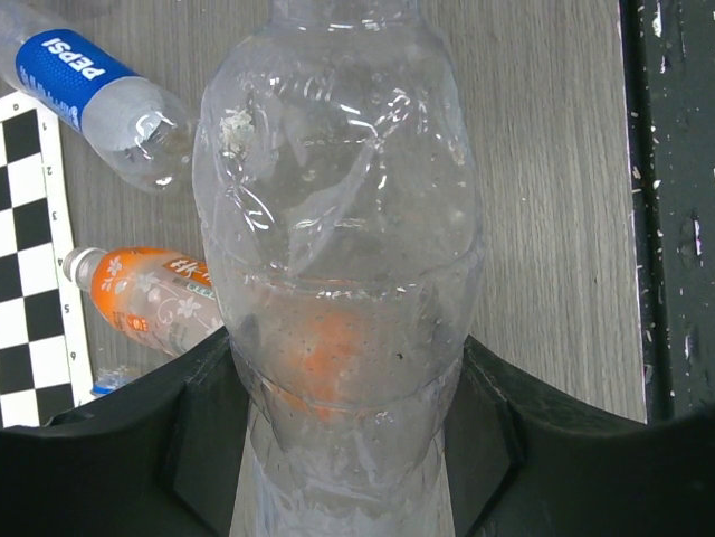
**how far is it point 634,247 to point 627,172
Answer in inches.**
Straight line: 1.7 inches.

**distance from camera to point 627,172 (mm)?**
Point 627,172 sits about 271 millimeters away.

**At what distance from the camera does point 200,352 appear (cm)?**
It's roughly 11.2 centimeters from the lens.

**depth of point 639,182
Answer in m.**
Around 0.270 meters.

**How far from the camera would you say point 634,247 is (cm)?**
Estimated at 26.9 centimeters.

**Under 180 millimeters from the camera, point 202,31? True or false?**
False

